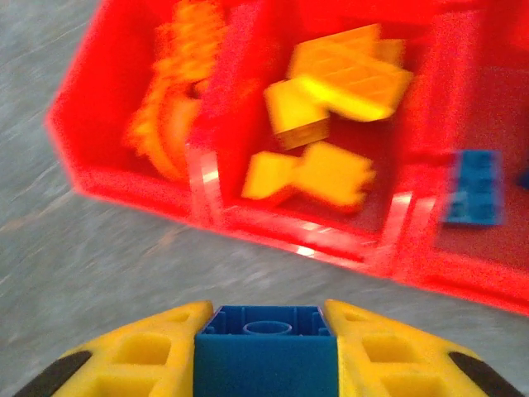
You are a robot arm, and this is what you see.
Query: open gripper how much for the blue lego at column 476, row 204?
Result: 0.026 m
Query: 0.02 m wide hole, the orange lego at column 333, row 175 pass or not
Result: no
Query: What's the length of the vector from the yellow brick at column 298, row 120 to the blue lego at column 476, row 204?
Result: 0.124 m
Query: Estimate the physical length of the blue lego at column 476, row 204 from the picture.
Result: 0.047 m
